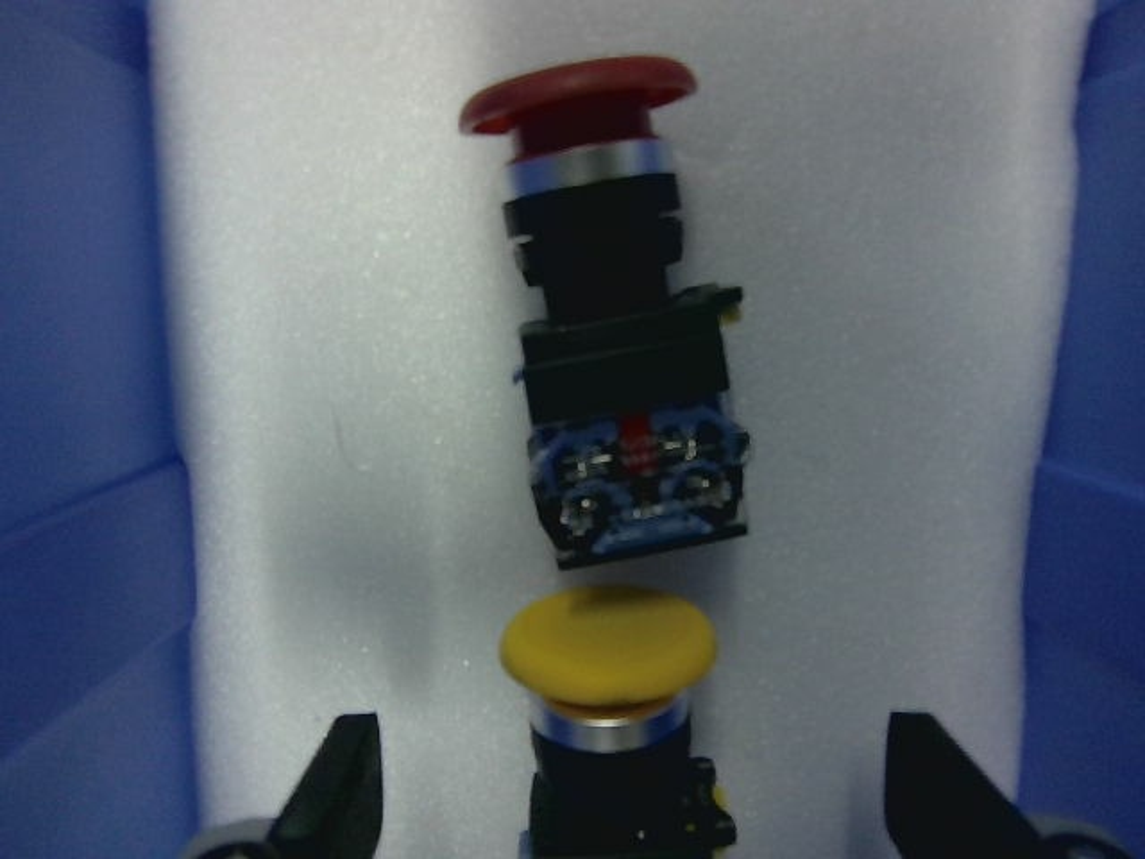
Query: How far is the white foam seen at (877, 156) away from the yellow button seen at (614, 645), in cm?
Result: 10.3
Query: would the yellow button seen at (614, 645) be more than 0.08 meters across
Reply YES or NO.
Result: NO
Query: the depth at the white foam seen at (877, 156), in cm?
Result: 15.7
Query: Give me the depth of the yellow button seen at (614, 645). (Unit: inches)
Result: 5.7
